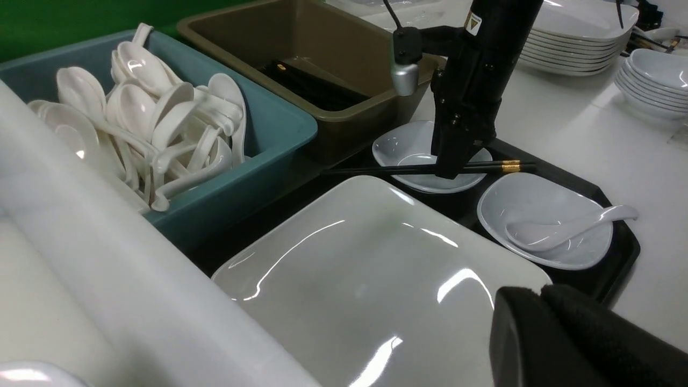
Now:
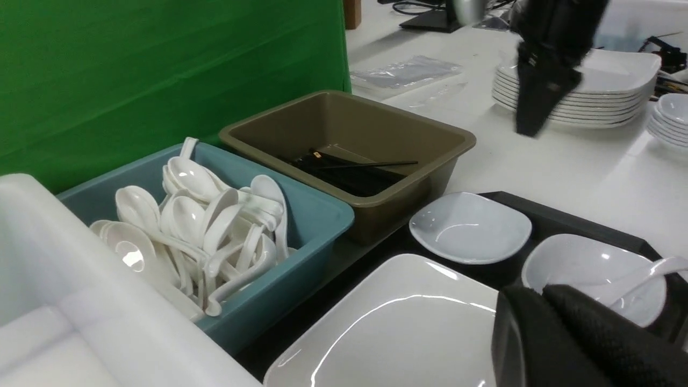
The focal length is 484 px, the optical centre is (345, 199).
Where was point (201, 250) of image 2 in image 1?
[150, 145]
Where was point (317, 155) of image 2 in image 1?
[281, 67]
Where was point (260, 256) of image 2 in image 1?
[214, 160]
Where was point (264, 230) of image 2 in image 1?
[220, 133]
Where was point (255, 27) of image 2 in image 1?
out of view
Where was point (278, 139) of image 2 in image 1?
[242, 41]
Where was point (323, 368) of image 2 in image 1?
[271, 276]
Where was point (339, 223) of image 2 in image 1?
[301, 135]
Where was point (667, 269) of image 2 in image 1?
[615, 216]
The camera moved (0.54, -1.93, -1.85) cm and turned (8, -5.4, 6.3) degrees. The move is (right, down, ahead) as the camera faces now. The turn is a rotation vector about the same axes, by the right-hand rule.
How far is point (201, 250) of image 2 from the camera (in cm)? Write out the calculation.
Same point in image 1: (150, 145)
Lens distortion: small
Without the rotation = (150, 145) rotated by (-8, 5.4, -6.3) degrees = (201, 232)
Shift in y = 232 − 250 = -18 px
Pixels from centre = 232 − 199 = 33 px
Depth = (focal length × move down − pixels from centre × move ahead) ÷ shift = (484 × (-1.93) − 33 × (-1.85)) ÷ (-18) = (-934.12 − (-61.05)) ÷ (-18) = -873.07 ÷ (-18) = 48.5 cm
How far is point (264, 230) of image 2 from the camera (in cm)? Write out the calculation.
Same point in image 1: (220, 133)
Lens distortion: small
Without the rotation = (220, 133) rotated by (-8, 5.4, -6.3) degrees = (266, 213)
Shift in y = 213 − 230 = -17 px
Pixels from centre = 213 − 199 = 14 px
Depth = (focal length × move down − pixels from centre × move ahead) ÷ shift = (484 × (-1.93) − 14 × (-1.85)) ÷ (-17) = (-934.12 − (-25.9)) ÷ (-17) = -908.22 ÷ (-17) = 53.4 cm
